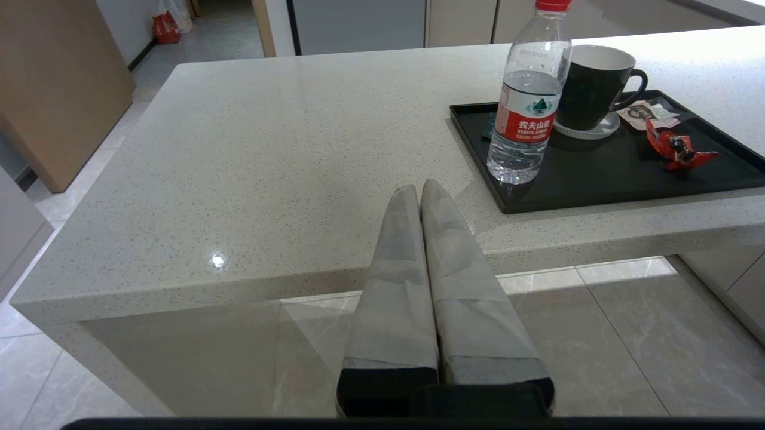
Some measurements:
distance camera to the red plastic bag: 343 centimetres.
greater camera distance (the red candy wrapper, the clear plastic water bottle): The red candy wrapper.
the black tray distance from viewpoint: 51 centimetres.
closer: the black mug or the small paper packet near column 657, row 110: The black mug.
